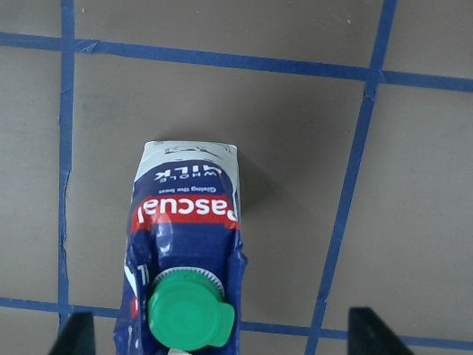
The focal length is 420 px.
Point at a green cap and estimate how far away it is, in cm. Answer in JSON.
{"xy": [190, 318], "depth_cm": 16.6}
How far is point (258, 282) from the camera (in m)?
0.378
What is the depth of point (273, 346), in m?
0.399
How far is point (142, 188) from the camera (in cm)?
21.3
